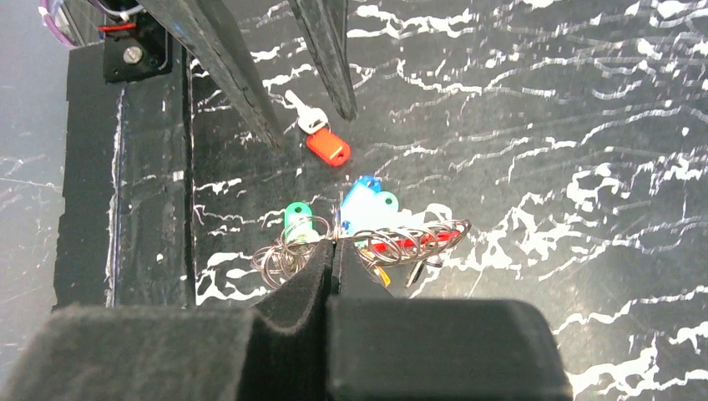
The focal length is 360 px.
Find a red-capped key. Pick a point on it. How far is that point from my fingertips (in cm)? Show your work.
Where the fingertips would meet: at (335, 247), depth: about 14.9 cm
Red-capped key: at (326, 144), depth: about 30.9 cm
Ahead = object depth - fingertip depth = 30.9 - 14.9 = 16.0 cm
Right of the fingertips: about -1.7 cm
Down from the fingertips: about -6.9 cm
Total distance = sqrt(ahead^2 + right^2 + down^2) = sqrt(16.0^2 + (-1.7)^2 + (-6.9)^2) = 17.5 cm
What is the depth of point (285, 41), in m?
0.356
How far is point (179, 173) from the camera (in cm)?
33.0
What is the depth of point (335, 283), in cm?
9.6
